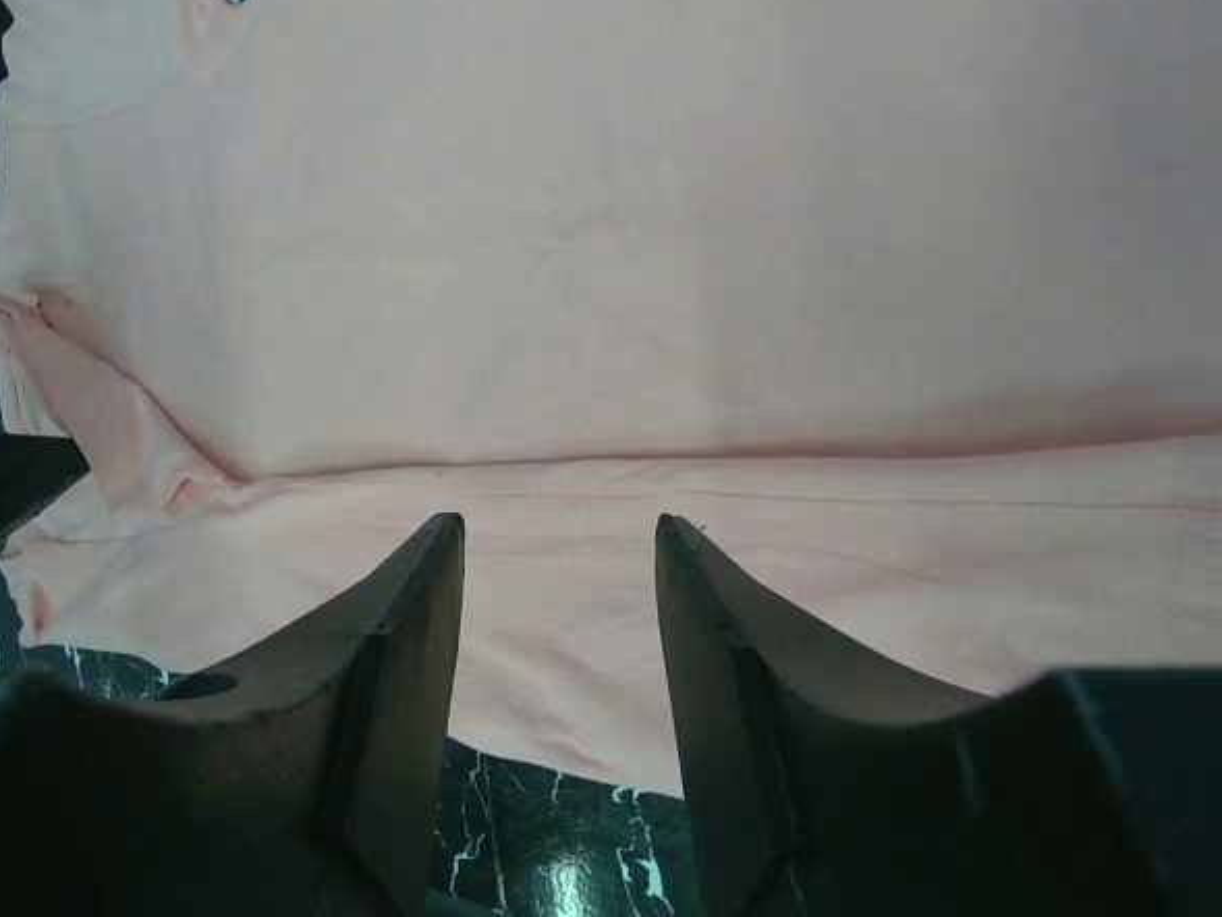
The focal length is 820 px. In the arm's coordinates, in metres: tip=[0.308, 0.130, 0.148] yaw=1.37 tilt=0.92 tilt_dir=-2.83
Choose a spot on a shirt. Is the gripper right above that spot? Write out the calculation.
Shirt: at (623, 233)
Going straight down, the gripper lands at: (788, 451)
Error right in the picture ≈ -0.058 m
Error up in the picture ≈ 0.072 m
Picture right, in the arm's axes = (cos(yaw), sin(yaw)) = (cos(1.37), sin(1.37)) = (0.199, 0.980)
Picture up, in the arm's axes = (-sin(yaw), cos(yaw)) = (-0.980, 0.199)
Move = error right · picture right + error up · picture up = -0.058 · (0.199, 0.980) + 0.072 · (-0.980, 0.199) = (-0.082, -0.043) m
Target = tip + move = (0.308, 0.130) + (-0.082, -0.043) = (0.226, 0.087) m
Length of the move = √((-0.082)² + (-0.043)²) = 0.093 m
Lined up (within 0.02 m)? 0.093 ≥ 0.02, so no
